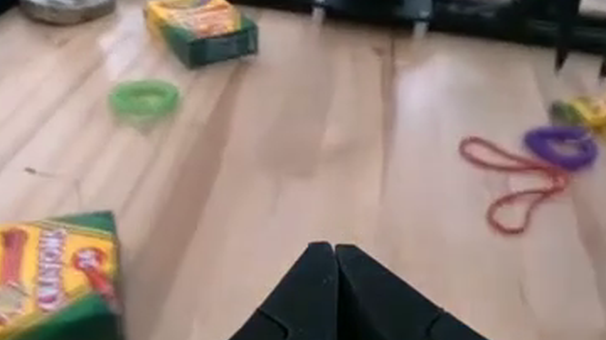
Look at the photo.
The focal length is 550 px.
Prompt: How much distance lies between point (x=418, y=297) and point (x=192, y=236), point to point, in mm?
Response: Somewhere around 266 mm.

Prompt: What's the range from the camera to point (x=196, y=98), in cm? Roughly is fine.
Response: I'd say 45 cm.

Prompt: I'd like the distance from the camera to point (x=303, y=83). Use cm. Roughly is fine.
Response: Roughly 48 cm from the viewpoint.

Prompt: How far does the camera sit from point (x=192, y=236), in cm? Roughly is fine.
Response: Estimated at 33 cm.

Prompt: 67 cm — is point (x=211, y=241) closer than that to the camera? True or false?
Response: true

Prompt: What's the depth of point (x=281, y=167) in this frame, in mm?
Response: It's roughly 389 mm from the lens.

